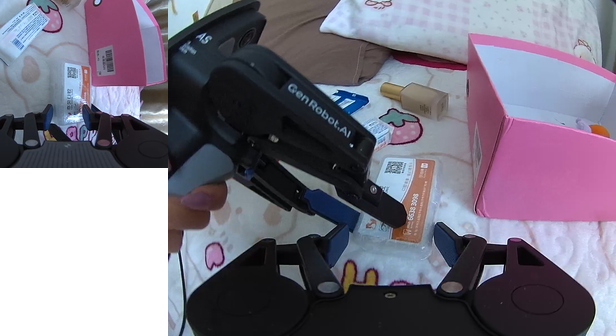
From point column 130, row 0, how far is the pink box at column 118, row 31?
a: 96 mm b: 61 mm

b

From the white sachet at column 19, row 33, how far is point column 19, row 91?
a: 155 mm b: 36 mm c: 74 mm d: 321 mm

c

From point column 46, row 90, how far is point column 39, row 96?
a: 14 mm b: 26 mm c: 47 mm

a

From point column 131, row 23, how far is point column 77, row 85?
a: 235 mm b: 70 mm c: 432 mm d: 128 mm

d

Tell me how far into the scene point column 131, row 23 sits, measured from the camera.
a: 79 mm b: 38 mm c: 166 mm d: 18 mm

c

